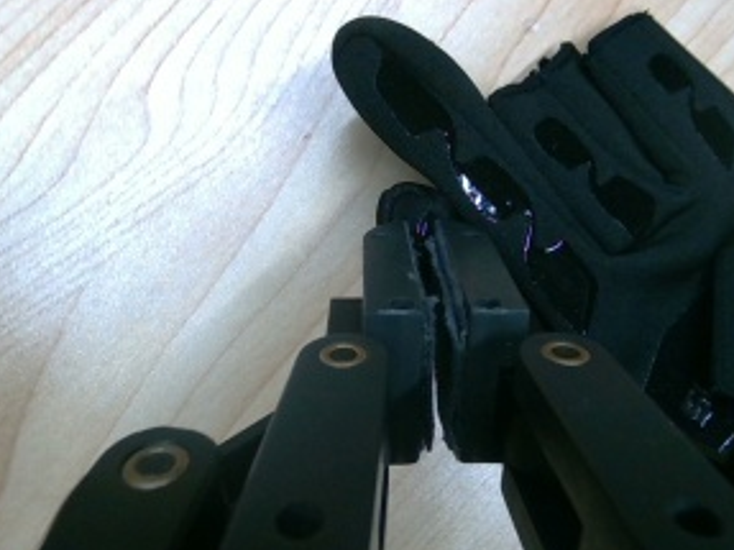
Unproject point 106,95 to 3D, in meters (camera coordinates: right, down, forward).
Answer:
(-0.060, -0.041, 0.128)

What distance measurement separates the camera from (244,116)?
0.129 meters

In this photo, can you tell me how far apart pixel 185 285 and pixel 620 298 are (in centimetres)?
9.3

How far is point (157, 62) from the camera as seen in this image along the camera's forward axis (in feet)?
0.425

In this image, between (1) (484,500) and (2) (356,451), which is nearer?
(2) (356,451)

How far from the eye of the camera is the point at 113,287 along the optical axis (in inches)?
4.83

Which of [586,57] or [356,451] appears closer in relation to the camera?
[356,451]

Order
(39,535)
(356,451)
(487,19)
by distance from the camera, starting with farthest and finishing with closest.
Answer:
(487,19)
(39,535)
(356,451)

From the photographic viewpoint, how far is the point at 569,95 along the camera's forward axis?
0.400ft

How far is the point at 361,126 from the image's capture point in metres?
0.131

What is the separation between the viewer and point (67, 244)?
123mm

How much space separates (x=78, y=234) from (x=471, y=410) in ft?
0.309

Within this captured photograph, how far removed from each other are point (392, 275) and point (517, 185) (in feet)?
0.126

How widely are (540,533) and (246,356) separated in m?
0.072

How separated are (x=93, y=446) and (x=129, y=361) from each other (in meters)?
0.019

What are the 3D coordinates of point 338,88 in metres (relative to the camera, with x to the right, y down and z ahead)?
(-0.007, -0.044, 0.132)

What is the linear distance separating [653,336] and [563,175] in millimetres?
39

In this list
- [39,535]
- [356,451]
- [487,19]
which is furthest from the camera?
[487,19]

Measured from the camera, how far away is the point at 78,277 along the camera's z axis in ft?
0.402

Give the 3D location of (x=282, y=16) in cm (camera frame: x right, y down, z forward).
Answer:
(-2.0, -6.2, 13.3)

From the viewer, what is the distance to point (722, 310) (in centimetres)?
11.2

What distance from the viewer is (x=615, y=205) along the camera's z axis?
0.385ft

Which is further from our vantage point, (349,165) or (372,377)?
(349,165)
